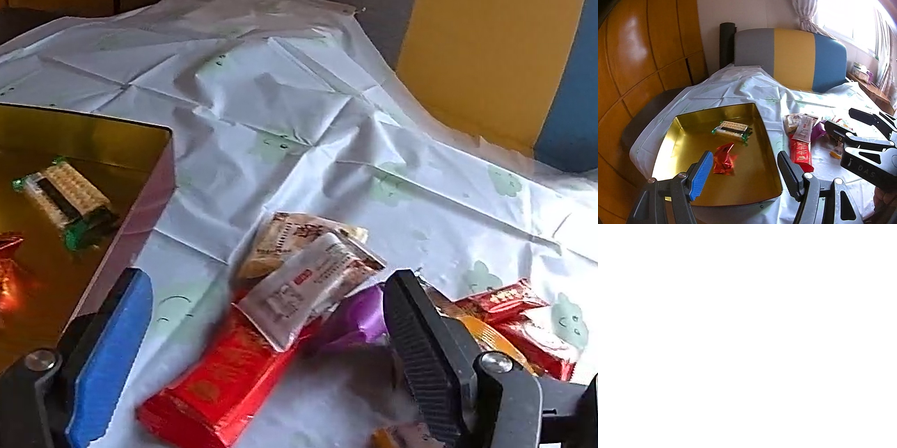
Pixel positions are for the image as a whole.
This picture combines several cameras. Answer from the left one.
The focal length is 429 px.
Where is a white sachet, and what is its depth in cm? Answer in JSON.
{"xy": [303, 288], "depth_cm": 25.7}
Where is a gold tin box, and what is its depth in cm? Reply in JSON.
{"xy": [157, 184], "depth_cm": 31.6}
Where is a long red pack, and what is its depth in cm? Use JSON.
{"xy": [228, 378], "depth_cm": 22.0}
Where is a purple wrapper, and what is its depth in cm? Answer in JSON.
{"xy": [356, 319], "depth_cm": 22.5}
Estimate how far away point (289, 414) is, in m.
0.219
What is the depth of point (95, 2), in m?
1.153
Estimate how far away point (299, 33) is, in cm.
64.8
